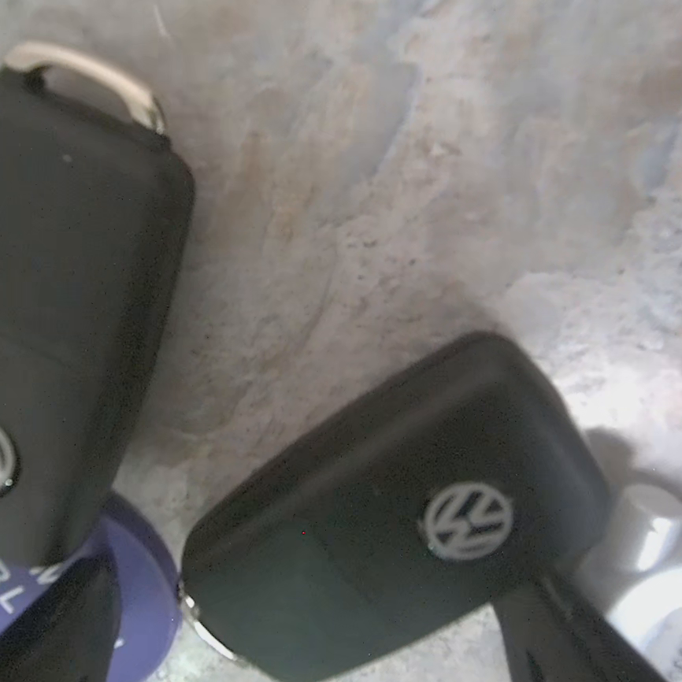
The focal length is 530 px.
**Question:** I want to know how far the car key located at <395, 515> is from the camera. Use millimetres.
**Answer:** 71 millimetres.

